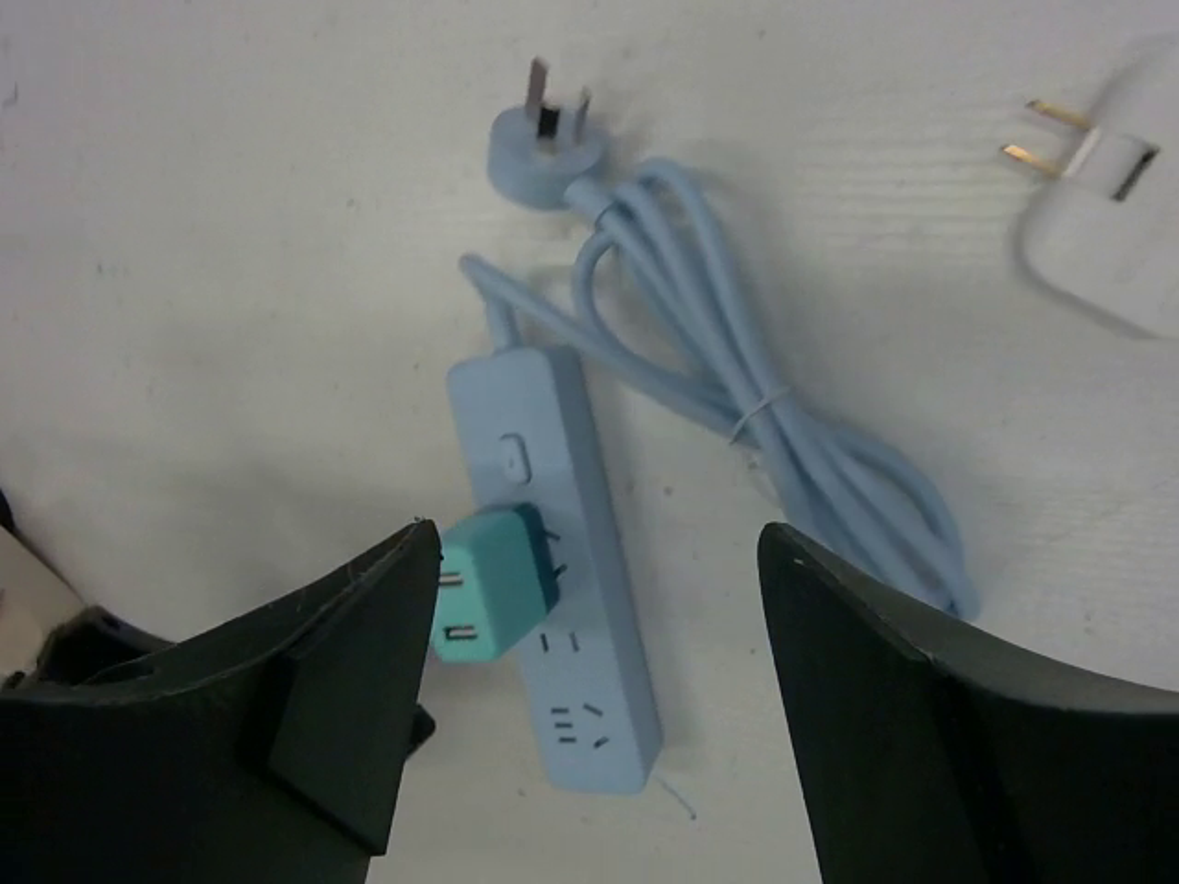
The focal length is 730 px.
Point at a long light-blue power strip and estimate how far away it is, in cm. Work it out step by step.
Position in the image: (518, 400)
Edges: (507, 349), (613, 793)
Apparent span = sqrt((613 - 507)^2 + (793 - 349)^2) = 456 px
Actual span ≈ 17.4 cm
Depth = focal length * actual span / apparent span = 730 * 17.4 / 456 = 27.9 cm
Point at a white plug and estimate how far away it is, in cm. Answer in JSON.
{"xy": [1098, 238], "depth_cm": 19.0}
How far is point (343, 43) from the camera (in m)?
0.276
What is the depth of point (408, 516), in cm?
31.8
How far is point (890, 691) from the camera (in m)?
0.080
